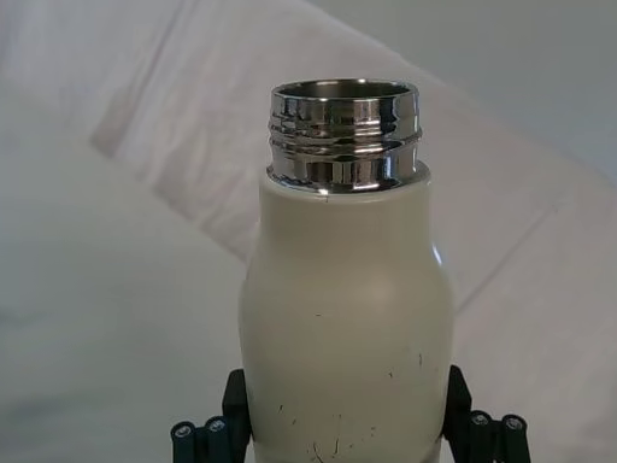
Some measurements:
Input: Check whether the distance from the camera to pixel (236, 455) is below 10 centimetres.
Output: no
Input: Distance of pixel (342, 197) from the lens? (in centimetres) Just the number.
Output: 11.9
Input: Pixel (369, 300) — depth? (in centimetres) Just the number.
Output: 12.6
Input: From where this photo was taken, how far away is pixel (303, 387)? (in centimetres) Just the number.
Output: 13.5
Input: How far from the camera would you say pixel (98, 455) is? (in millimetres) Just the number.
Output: 284
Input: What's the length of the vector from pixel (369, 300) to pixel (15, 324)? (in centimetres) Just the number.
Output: 30.9
